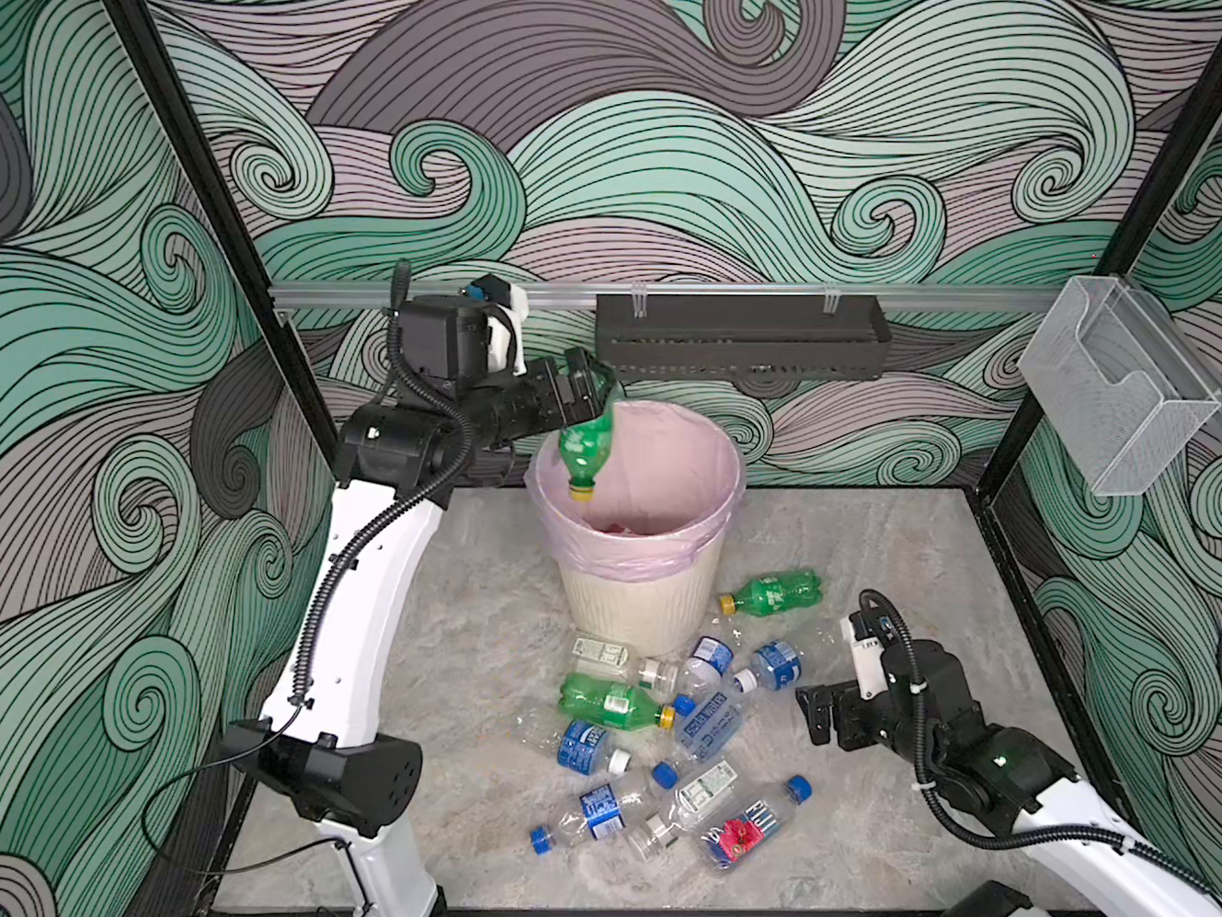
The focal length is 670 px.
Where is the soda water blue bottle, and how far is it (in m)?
(712, 724), 0.881 m
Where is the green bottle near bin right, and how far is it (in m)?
(798, 590), 1.027 m
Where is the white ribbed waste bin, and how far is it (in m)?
(658, 613), 0.912 m
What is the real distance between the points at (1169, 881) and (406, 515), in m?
0.586
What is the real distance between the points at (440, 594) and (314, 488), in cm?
30.2
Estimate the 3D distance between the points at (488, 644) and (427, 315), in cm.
63.4
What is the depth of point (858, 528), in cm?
118.0
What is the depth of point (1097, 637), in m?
0.992
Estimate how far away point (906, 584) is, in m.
1.105
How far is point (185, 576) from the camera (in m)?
0.832
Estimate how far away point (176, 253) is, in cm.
81.0
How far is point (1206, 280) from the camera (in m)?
0.801
